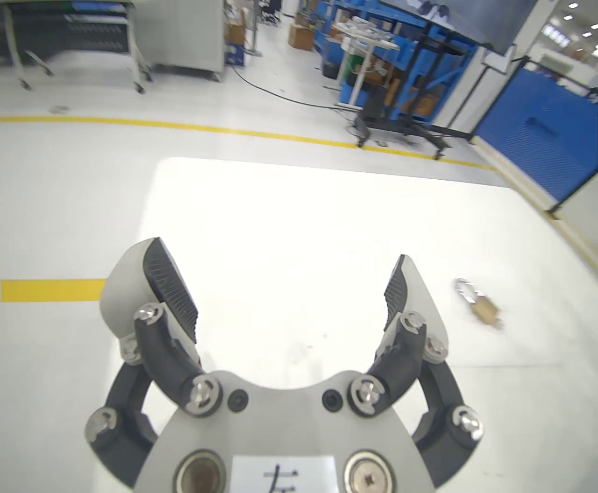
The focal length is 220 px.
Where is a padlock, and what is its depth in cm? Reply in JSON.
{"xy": [480, 303], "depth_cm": 32.9}
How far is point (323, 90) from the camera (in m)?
3.053
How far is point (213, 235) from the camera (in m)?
0.319
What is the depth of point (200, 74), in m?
2.523
